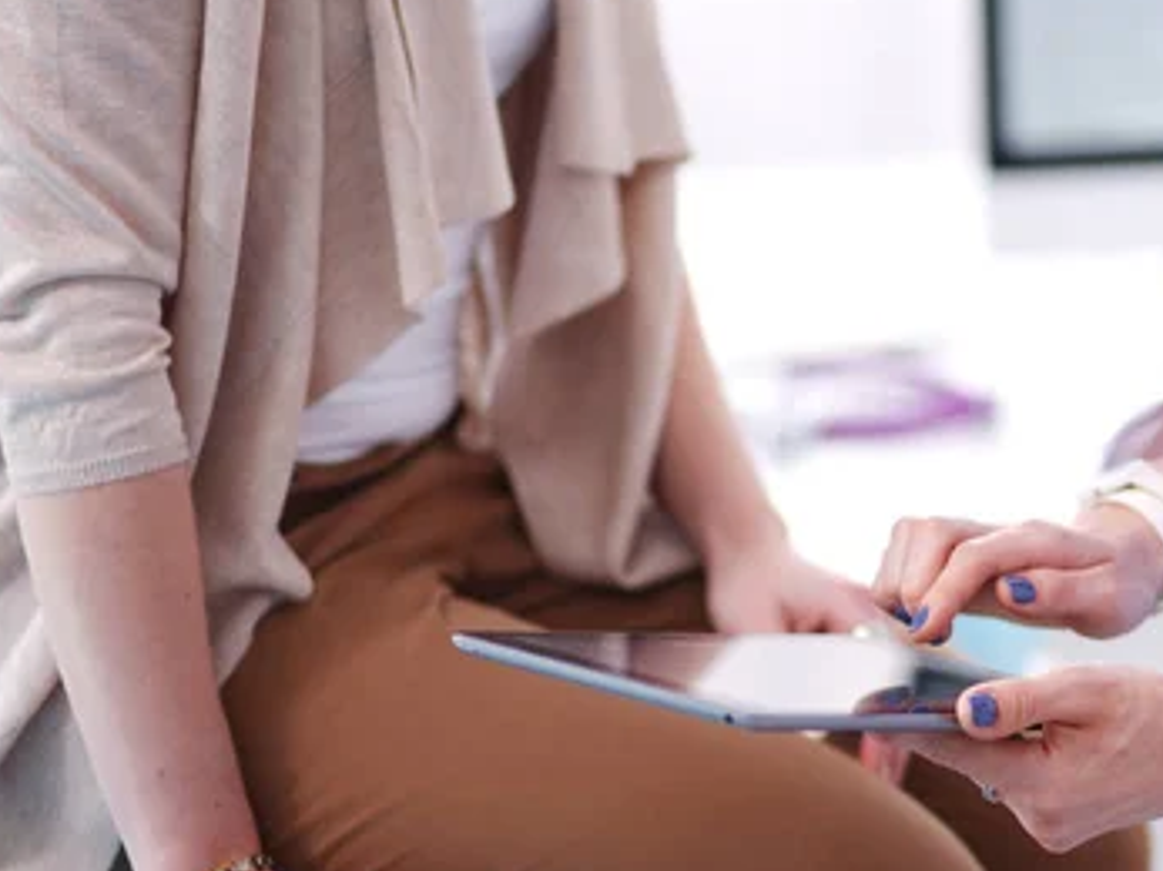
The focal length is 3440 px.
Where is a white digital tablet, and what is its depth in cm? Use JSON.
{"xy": [752, 675], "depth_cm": 144.4}
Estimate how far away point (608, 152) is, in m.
1.700
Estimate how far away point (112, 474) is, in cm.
147.6
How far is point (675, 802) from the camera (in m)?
1.530
